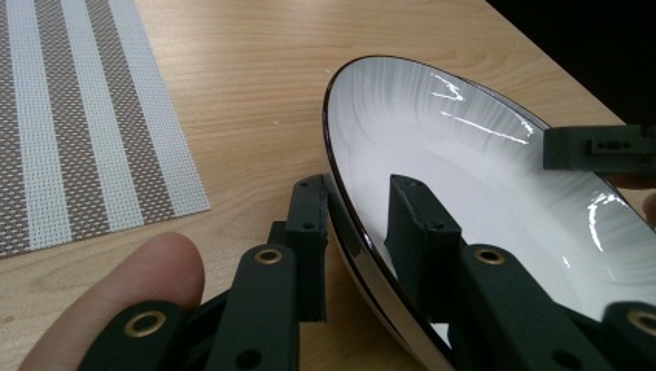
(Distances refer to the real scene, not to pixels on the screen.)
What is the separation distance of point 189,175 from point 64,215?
0.153 feet

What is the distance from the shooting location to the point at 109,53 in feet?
0.567

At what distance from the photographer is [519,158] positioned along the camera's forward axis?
20.2 cm

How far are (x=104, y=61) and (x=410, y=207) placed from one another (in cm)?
17.3

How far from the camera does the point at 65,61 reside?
0.161 m

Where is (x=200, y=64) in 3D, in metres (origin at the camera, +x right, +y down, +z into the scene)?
(-0.074, -0.070, 0.193)

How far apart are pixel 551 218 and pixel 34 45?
28.2cm

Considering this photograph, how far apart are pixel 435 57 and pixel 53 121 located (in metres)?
0.295

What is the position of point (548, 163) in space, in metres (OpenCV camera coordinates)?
(0.123, -0.013, 0.186)

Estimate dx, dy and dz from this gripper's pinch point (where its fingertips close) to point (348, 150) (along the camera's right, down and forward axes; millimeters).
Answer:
(0, -23, 35)

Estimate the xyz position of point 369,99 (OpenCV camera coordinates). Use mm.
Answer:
(20, -43, 169)

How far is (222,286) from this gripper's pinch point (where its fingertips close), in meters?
0.057

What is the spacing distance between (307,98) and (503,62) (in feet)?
0.913

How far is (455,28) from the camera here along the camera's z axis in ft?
1.252

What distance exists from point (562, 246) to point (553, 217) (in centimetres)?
1.8

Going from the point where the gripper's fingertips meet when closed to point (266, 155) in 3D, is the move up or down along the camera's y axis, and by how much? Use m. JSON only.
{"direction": "up", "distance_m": 0.023}

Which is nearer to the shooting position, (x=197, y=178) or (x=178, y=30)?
(x=197, y=178)

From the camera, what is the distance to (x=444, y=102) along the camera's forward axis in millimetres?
201

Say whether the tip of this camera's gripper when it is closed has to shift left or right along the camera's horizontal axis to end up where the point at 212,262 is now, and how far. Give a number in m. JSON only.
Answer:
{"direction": "left", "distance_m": 0.055}

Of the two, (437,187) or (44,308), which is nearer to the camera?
(44,308)

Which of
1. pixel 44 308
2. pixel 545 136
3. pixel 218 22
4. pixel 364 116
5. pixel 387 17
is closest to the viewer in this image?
pixel 44 308

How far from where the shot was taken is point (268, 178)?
6.45 inches

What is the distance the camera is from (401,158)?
176 millimetres

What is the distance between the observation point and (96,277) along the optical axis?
0.114 metres

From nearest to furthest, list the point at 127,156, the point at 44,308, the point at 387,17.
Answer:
the point at 44,308 → the point at 127,156 → the point at 387,17

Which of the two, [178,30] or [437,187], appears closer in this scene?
[437,187]

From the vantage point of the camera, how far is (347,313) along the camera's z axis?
5.46 inches
